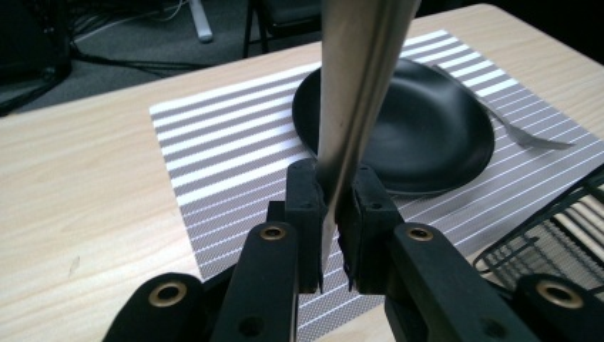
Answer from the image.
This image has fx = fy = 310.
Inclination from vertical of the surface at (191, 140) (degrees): 90
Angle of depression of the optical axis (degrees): 53
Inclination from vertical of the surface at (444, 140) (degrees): 82
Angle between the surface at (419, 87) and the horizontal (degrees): 22
